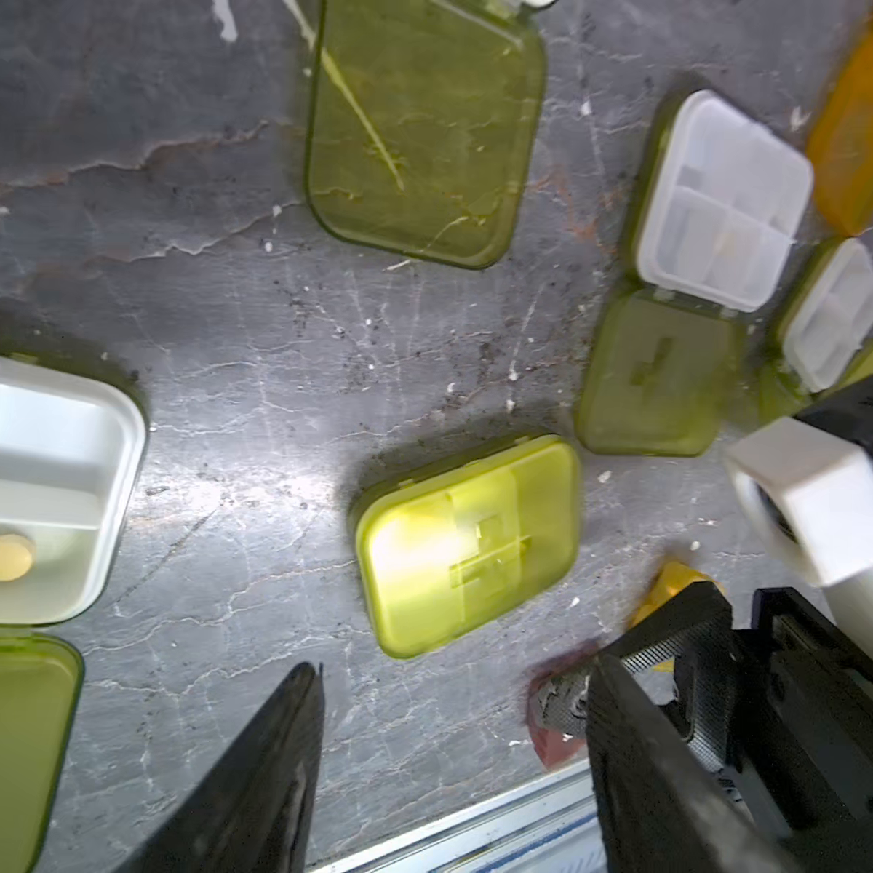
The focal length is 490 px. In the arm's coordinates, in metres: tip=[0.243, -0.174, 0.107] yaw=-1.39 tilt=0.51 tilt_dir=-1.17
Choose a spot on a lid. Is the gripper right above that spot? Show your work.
Lid: at (429, 77)
Going straight down, the gripper lands at: (324, 481)
Offset right in the picture ≈ 0.040 m
Offset up in the picture ≈ 0.118 m
Picture right, in the arm's axes = (cos(yaw), sin(yaw)) = (cos(-1.39), sin(-1.39)) = (0.180, -0.984)
Picture up, in the arm's axes = (-sin(yaw), cos(yaw)) = (0.984, 0.180)
Move = offset right × picture right + offset up × picture up = 0.040 × (0.180, -0.984) + 0.118 × (0.984, 0.180) = (0.123, -0.018) m
Goal = tip + move = (0.243, -0.174) + (0.123, -0.018) = (0.366, -0.192) m
Distance to move = √(0.123² + (-0.018)²) = 0.124 m
Lined up (within 0.02 m)? 0.124 ≥ 0.02, so no
